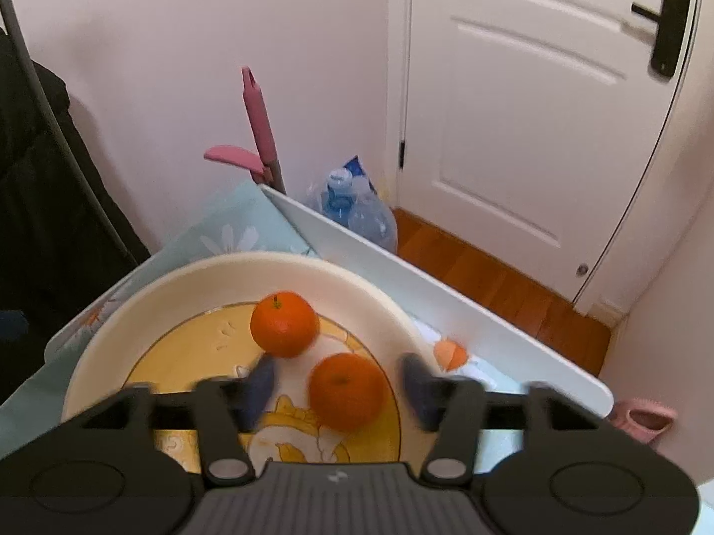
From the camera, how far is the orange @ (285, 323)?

about 18.9 cm

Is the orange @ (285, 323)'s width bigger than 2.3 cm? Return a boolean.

true

